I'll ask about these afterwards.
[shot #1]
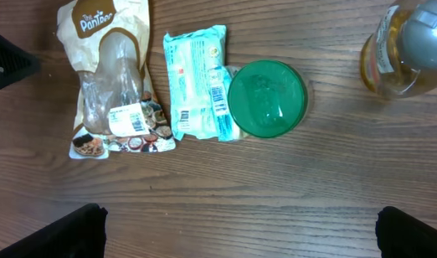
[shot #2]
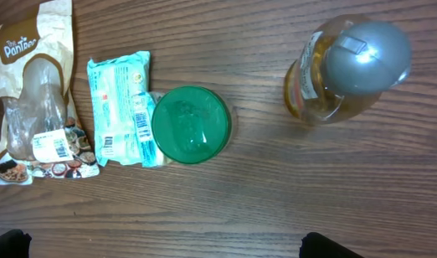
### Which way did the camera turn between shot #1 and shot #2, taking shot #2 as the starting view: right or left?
Left.

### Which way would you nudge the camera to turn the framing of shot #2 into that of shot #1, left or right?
Left.

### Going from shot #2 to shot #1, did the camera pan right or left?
Left.

